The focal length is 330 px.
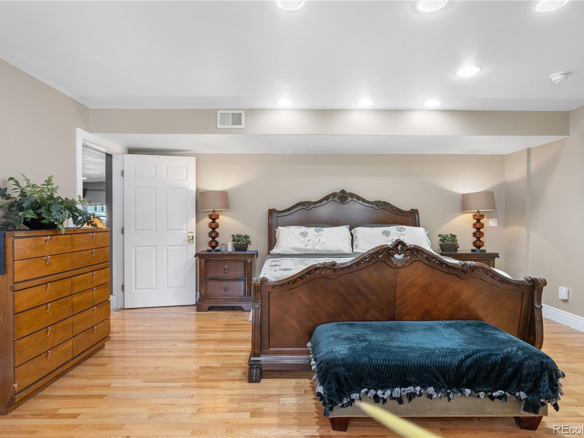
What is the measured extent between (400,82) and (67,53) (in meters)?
2.50

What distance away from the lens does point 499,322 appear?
2.30 meters

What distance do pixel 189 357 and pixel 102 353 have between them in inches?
29.8

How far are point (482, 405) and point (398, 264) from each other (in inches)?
34.4

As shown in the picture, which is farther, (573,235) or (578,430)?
(573,235)

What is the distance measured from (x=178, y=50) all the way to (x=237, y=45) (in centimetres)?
42

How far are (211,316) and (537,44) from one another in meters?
3.76

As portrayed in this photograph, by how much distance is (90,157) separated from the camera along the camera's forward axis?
5630 mm

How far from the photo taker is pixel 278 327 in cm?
230

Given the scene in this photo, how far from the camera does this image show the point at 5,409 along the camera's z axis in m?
1.89

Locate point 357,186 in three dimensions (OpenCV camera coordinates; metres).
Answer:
(0.88, -0.44, 4.44)

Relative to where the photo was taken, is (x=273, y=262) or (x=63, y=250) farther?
(x=273, y=262)

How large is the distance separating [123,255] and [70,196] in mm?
1159

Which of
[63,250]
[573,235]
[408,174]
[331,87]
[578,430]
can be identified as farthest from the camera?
[408,174]

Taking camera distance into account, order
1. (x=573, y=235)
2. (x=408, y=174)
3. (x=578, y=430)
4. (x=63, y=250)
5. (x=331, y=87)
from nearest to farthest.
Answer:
(x=578, y=430)
(x=63, y=250)
(x=331, y=87)
(x=573, y=235)
(x=408, y=174)

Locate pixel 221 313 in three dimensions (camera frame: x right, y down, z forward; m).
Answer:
(-0.83, 1.12, 3.96)

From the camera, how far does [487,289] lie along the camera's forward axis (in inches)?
90.1

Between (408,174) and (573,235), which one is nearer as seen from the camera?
(573,235)

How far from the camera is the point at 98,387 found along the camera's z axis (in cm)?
220

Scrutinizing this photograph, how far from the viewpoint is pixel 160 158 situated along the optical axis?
13.6 ft

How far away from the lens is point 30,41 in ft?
7.08

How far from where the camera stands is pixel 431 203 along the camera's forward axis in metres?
4.48

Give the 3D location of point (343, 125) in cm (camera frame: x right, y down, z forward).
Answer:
(54, -97, 348)
